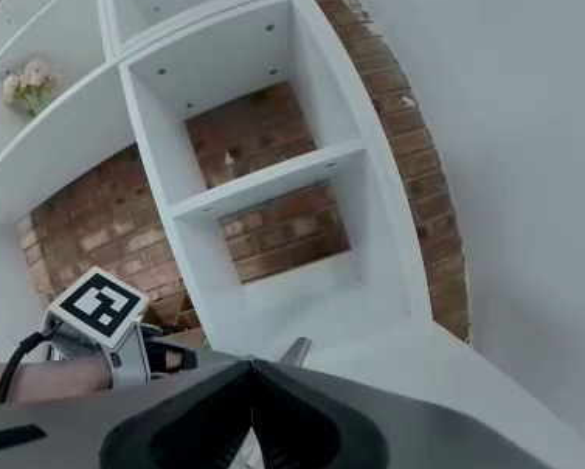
How far does the spot at x=124, y=104 lie from the point of view of this shot (cm)? A rough figure will do.
=> 35
Roughly how much farther back than the spot at x=348, y=378 is the spot at x=261, y=320 (cm)? A rough figure will do.
=> 21
Depth of the spot at x=427, y=106 from the viewer (cm)? A rough figure will do.
=> 56
Compare the spot at x=117, y=376 with the spot at x=100, y=81: which one is closer to the camera?
=> spot at x=117, y=376
How far into the scene is the spot at x=281, y=135, counting from the camera (cm)? A rough figure will do.
=> 58
I'd like to know the distance between the spot at x=427, y=106 and the spot at x=117, y=376. (in cm) A rough figure will do.
=> 80
